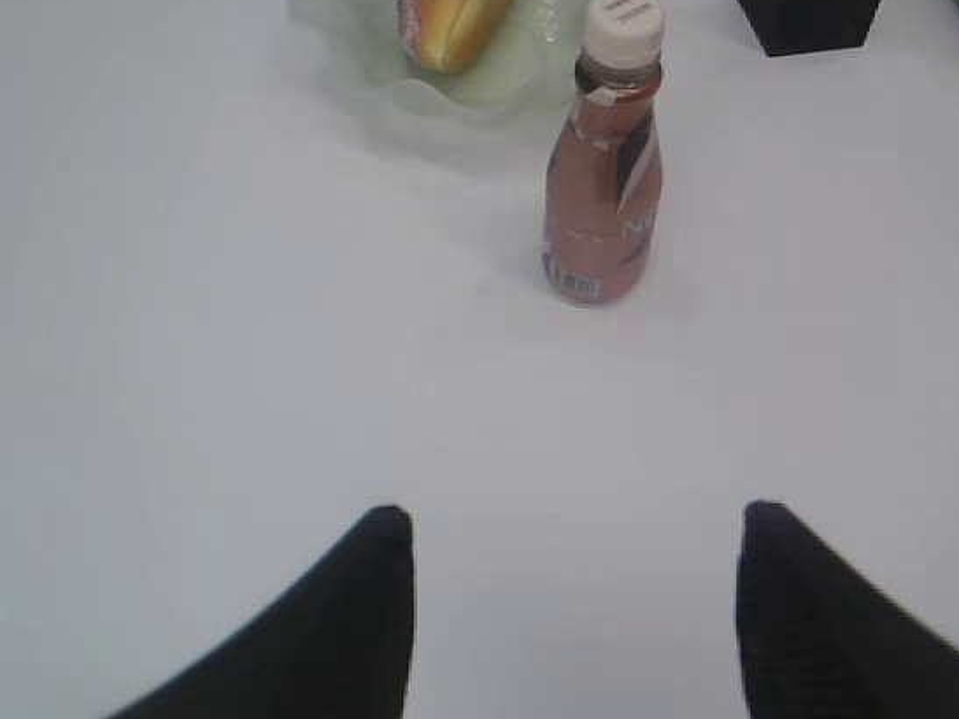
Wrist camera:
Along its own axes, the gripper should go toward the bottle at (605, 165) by 15 millimeters to the right and 9 millimeters up.
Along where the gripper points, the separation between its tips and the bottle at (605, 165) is 277 millimeters.
